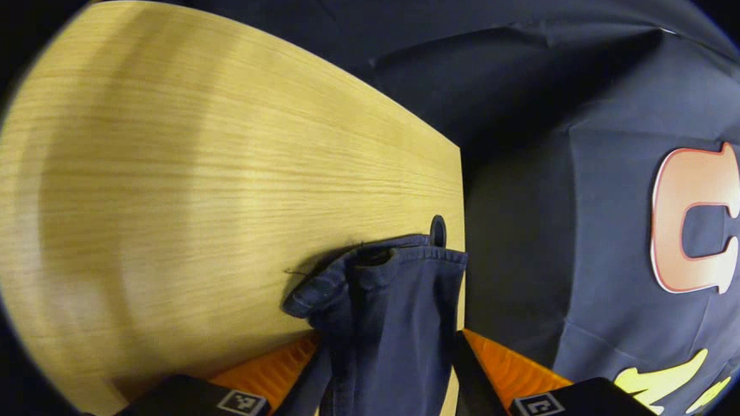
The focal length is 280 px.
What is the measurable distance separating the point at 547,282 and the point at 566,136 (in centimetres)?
26.1

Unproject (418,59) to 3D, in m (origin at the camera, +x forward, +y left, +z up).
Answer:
(0.433, -0.081, 0.318)

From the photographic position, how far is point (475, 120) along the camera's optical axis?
0.418 m

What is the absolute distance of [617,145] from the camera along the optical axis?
0.278 meters

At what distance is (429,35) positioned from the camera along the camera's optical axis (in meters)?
0.376

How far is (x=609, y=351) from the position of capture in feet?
0.855

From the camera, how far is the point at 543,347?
1.087ft

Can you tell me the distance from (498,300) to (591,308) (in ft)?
0.537

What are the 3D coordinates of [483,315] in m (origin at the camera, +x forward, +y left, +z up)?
(0.402, -0.191, -0.207)

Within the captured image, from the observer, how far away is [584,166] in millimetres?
309

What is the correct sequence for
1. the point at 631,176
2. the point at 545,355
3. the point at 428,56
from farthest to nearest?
the point at 428,56 → the point at 545,355 → the point at 631,176

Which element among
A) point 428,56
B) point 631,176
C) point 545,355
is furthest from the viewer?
point 428,56

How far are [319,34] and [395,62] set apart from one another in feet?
0.528

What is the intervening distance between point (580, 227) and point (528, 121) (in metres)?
0.207

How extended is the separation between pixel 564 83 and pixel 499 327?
0.485m

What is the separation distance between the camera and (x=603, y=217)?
29.4cm

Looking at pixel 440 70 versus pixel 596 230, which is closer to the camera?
pixel 596 230

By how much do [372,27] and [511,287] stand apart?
0.559 metres

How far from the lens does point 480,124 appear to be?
0.413 meters

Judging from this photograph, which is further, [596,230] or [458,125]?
[458,125]

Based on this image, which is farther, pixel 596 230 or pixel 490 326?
pixel 490 326

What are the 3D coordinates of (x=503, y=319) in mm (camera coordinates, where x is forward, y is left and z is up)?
(379, -221, -211)

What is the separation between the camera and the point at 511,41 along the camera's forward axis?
341 millimetres
